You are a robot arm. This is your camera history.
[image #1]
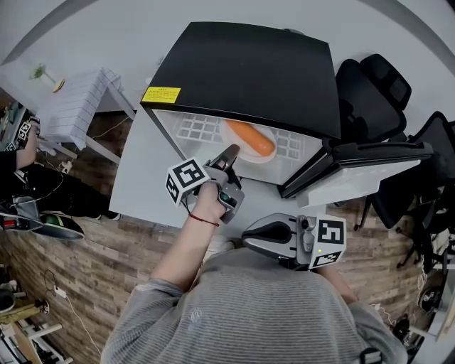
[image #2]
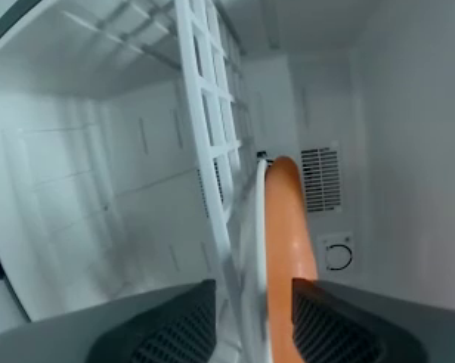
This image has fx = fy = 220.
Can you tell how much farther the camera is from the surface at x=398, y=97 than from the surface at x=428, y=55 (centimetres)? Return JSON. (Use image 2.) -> {"result_cm": 5.7}
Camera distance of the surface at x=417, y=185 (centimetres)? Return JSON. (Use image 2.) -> {"result_cm": 15.0}
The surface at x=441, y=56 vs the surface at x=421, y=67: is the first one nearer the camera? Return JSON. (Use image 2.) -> {"result": true}
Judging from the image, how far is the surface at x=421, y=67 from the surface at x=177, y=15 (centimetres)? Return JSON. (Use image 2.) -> {"result_cm": 16.6}
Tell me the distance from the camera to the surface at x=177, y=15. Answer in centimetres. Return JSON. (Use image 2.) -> {"result_cm": 9.0}
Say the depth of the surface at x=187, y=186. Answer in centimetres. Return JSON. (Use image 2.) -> {"result_cm": 33.2}
